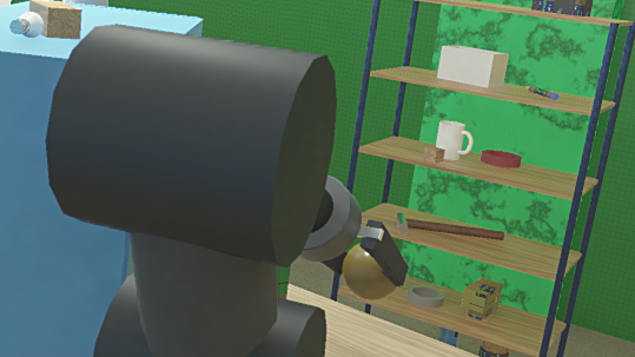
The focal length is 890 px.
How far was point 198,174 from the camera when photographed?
0.37 meters

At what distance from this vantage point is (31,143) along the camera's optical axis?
62.7cm

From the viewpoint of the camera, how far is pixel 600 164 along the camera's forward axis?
2.45m

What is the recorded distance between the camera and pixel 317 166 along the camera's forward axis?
0.43 m

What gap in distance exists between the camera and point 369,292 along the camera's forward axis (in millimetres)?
978

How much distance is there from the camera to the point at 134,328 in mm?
471

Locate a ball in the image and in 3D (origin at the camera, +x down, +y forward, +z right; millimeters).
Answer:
(365, 276), at (106, 971, 52)

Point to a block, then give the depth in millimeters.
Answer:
(58,19), 717 millimeters

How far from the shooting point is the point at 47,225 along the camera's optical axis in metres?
0.64

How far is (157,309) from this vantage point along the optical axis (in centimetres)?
43.9
